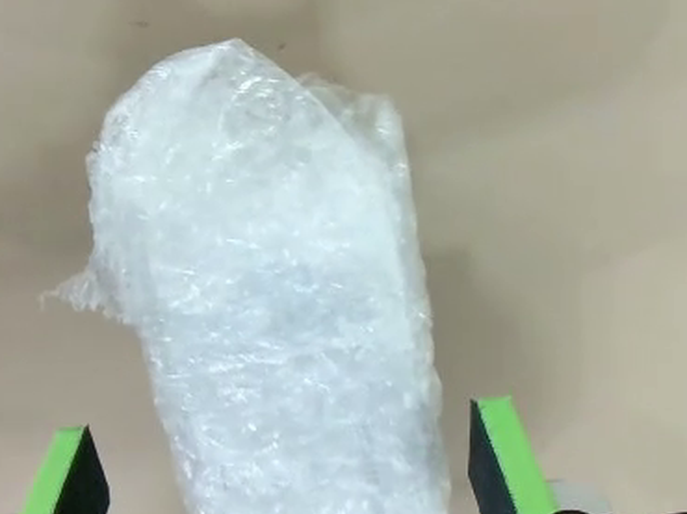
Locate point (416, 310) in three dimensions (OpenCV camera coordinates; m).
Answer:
(0.014, 0.010, 0.126)

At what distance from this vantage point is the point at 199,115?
0.105m

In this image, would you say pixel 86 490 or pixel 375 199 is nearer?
pixel 375 199

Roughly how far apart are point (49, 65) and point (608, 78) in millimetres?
166

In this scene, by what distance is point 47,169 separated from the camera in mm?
183

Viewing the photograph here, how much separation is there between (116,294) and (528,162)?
132 millimetres

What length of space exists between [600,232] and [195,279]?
5.65 inches

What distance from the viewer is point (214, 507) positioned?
0.132 m

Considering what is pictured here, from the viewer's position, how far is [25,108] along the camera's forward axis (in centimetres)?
17.7

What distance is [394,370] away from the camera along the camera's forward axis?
0.127 metres

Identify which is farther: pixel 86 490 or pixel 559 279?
pixel 559 279

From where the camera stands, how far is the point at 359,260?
0.378 ft

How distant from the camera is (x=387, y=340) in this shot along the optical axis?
124mm

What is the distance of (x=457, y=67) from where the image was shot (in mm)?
187

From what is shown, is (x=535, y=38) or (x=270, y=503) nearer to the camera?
(x=270, y=503)

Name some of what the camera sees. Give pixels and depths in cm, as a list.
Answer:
- wrapped clock (272, 379): 12.3 cm

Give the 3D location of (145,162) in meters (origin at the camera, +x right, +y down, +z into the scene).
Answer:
(-0.032, -0.015, 0.105)

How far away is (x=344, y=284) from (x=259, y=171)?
0.025 m
